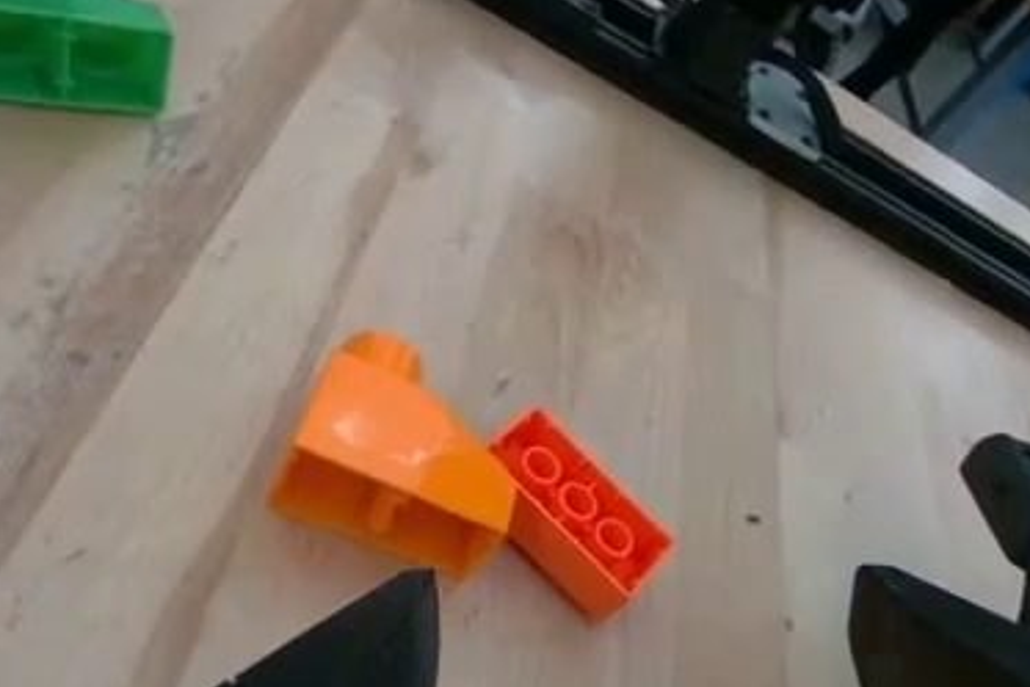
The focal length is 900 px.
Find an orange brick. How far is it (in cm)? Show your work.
Position in the image: (393, 473)
Opposite edges: (304, 412), (516, 499)
Size in the image = sqrt((516 - 304)^2 + (499 - 412)^2) = 229 px
Real size: about 6.3 cm
Distance = focal length * real size / size in the image = 900 * 6.3 / 229 = 24.8 cm
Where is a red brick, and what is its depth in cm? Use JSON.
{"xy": [581, 511], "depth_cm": 28.5}
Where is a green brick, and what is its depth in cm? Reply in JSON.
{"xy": [56, 37], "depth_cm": 27.9}
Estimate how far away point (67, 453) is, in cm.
23.3
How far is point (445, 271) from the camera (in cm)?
34.3
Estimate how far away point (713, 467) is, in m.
0.356
